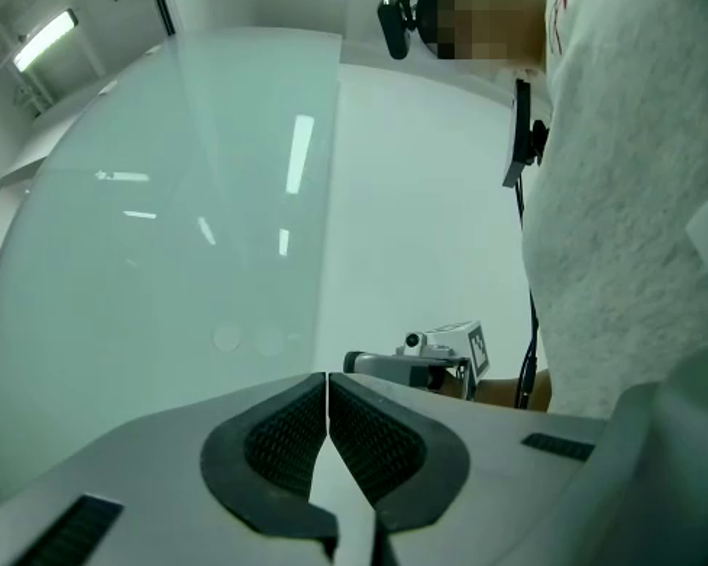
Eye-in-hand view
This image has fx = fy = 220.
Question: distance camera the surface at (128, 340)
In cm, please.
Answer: About 38.6 centimeters

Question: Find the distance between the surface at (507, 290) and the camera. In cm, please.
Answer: About 69.6 centimeters

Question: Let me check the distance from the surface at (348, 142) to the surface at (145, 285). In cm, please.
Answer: About 80.3 centimeters

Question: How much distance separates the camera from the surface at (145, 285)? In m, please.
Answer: About 0.435 meters

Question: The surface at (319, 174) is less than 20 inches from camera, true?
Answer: No

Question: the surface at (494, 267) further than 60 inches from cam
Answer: No

